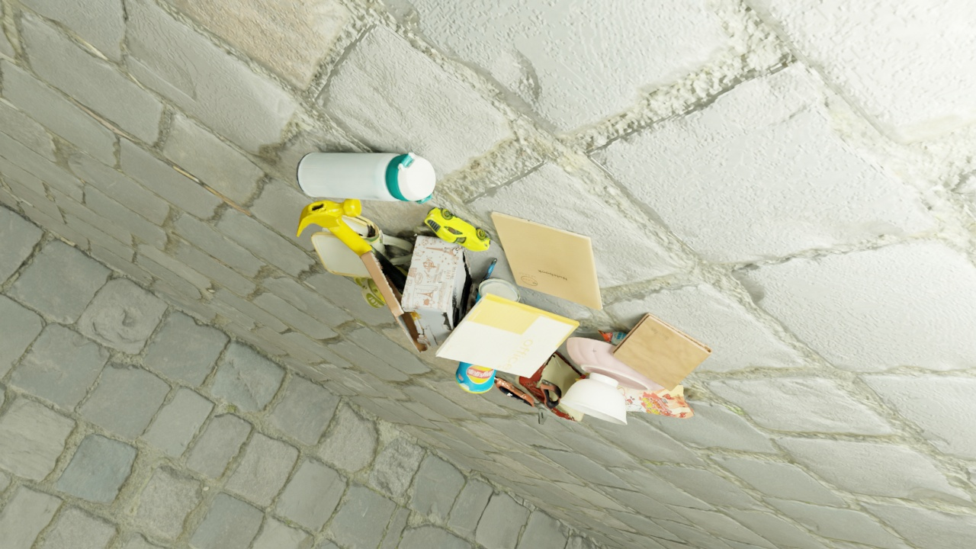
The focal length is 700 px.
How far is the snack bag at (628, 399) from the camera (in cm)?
131.2
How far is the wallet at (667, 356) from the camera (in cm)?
106.3
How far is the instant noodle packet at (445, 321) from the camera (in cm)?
131.9
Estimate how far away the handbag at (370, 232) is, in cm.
123.9
